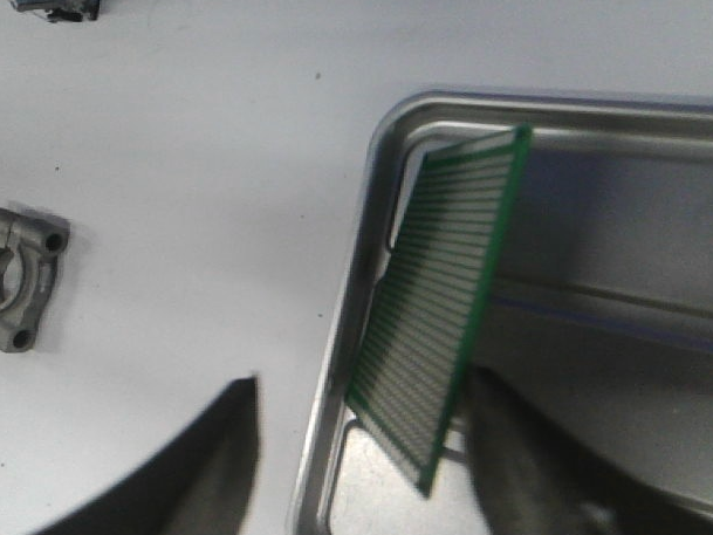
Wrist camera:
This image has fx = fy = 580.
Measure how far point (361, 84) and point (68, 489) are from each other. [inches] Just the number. 7.3
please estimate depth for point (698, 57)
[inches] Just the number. 5.9
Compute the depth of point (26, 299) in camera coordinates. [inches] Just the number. 9.0
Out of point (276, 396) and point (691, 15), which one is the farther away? point (276, 396)
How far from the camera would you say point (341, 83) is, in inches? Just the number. 7.5
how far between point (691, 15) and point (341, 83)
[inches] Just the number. 4.0
